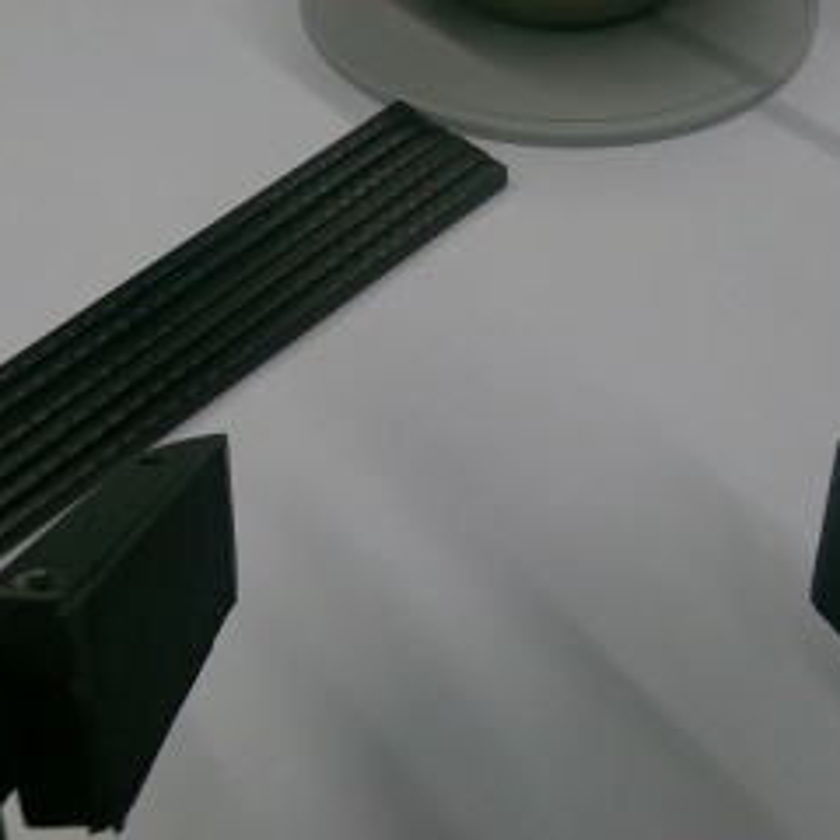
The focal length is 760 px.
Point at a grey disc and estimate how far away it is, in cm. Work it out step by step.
Position in the image: (638, 78)
Opposite edges: (341, 73), (792, 73)
Span in pixels = 792 - 341 = 451 px
Real span ≈ 12.6 cm
Distance = focal length · real span / span in pixels = 760 · 12.6 / 451 = 21.2 cm
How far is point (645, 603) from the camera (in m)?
0.13
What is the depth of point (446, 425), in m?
0.15
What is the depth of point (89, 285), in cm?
17.4
